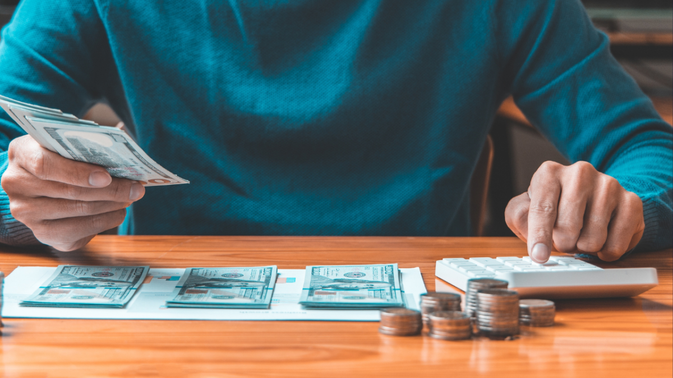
In the actual world, the bundle of cash at (88, 287) is how far from the surface at (109, 14) (centimetres)? Number only.
44.1
Compute the depth of the surface at (68, 47) in camera coordinates. [centimetres] Number only.
102.6
What's the depth of the bundle of cash at (88, 287) in this frame (centimetres)? Number only.
69.7
